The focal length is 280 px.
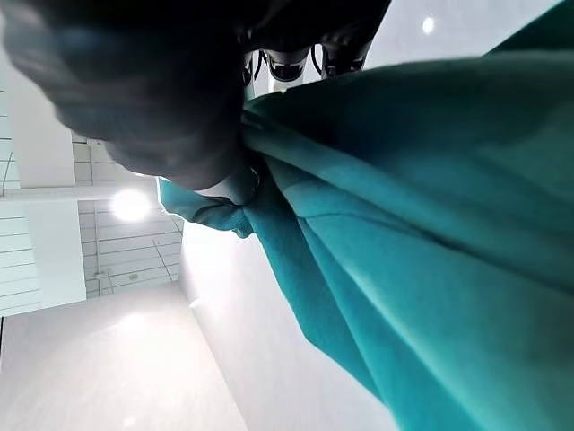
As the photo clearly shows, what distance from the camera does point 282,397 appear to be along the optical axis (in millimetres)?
758

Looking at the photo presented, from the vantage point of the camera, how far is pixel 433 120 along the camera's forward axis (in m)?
0.079

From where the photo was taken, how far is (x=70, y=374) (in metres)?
0.867

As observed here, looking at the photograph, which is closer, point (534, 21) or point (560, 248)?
point (560, 248)

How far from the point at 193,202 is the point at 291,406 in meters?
0.786

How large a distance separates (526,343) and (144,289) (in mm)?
1266

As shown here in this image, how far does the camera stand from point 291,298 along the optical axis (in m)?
0.107

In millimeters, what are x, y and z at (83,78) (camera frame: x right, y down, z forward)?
(-31, -24, 46)

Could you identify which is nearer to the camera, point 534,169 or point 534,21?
point 534,169

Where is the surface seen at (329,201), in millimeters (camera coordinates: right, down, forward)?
(18, -9, 88)

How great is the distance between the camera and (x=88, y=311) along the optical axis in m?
1.036

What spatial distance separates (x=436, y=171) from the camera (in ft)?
0.254

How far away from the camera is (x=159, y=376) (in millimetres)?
921

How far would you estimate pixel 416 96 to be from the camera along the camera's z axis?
80 mm

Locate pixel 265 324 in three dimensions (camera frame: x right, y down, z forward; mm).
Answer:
(-23, 271, 806)

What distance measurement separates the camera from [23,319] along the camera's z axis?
3.147ft

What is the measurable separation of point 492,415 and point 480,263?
0.038 metres

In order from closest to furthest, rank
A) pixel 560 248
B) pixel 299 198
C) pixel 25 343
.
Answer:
1. pixel 560 248
2. pixel 299 198
3. pixel 25 343

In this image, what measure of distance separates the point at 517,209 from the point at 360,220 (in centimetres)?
3.7

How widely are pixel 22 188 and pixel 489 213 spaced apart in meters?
1.575

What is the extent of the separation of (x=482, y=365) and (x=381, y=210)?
0.046 metres

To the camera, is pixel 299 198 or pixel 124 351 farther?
pixel 124 351

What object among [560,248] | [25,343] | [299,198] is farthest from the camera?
[25,343]
